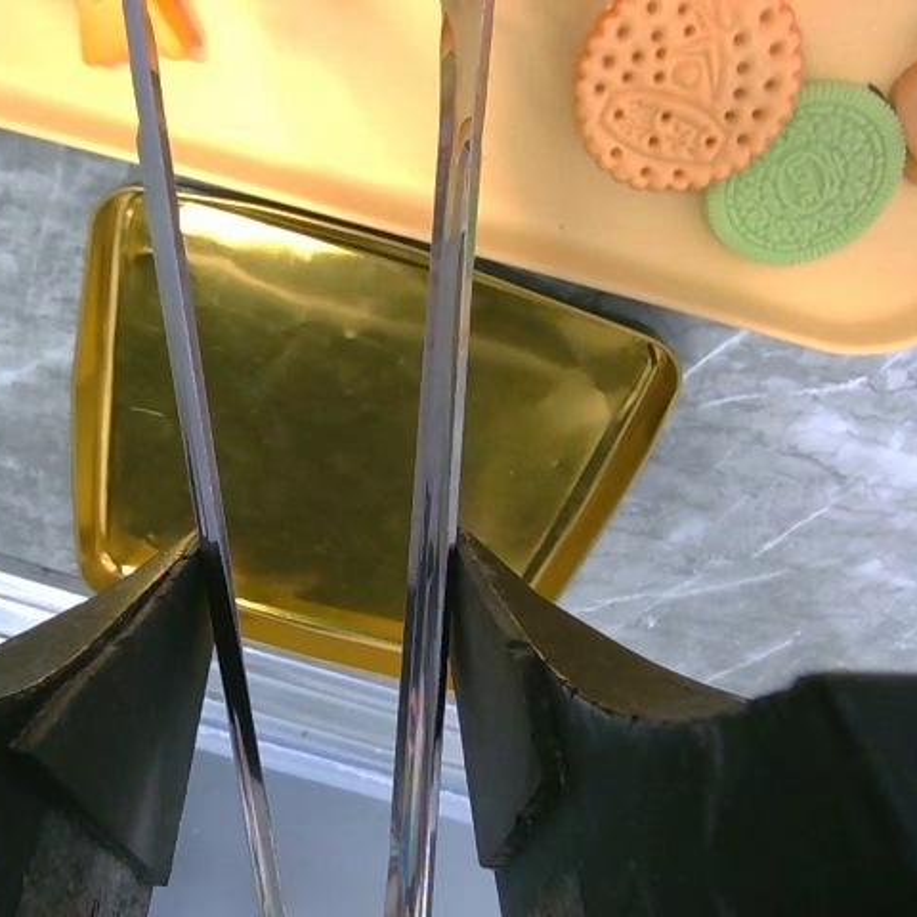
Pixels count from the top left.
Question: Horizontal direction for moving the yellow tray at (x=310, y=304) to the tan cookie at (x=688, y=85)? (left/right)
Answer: right

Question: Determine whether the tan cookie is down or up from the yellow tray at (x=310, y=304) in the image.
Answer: up

